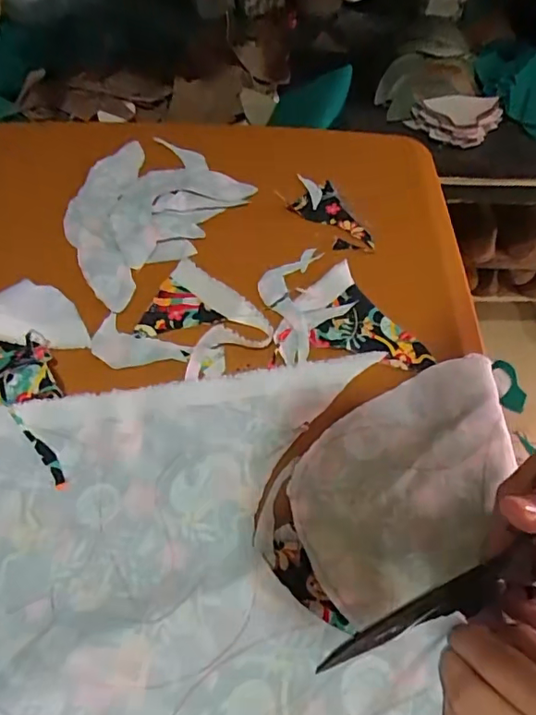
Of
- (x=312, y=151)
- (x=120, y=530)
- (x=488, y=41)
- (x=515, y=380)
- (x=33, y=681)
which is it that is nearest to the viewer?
(x=33, y=681)

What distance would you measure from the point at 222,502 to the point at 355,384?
119 mm

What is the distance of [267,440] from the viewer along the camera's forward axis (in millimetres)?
340

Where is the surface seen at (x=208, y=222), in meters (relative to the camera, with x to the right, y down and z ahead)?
(-0.050, -0.114, 0.441)

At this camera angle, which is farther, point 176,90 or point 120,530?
point 176,90

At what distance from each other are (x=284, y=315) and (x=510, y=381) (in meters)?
0.940

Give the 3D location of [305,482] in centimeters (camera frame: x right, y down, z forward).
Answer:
(2.3, 7.7, 32.4)

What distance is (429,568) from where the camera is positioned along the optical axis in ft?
0.957

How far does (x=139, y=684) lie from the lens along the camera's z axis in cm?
26.3

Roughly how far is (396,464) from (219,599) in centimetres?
13.4

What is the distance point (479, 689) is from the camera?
0.224 metres

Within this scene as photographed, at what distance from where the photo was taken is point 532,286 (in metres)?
1.014

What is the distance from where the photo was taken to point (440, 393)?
1.161 feet

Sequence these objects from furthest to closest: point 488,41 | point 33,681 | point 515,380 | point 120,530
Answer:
point 515,380, point 488,41, point 120,530, point 33,681

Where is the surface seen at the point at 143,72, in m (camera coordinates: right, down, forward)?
(-0.166, -0.380, 0.701)

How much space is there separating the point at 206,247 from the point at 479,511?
278mm

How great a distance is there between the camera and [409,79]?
0.644 meters

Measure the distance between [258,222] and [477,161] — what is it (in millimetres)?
345

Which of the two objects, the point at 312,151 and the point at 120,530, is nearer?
the point at 120,530

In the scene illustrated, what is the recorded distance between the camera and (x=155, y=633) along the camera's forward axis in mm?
264

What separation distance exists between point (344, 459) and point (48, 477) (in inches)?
7.29

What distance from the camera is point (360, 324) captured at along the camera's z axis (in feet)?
1.266

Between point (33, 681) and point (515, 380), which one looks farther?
point (515, 380)
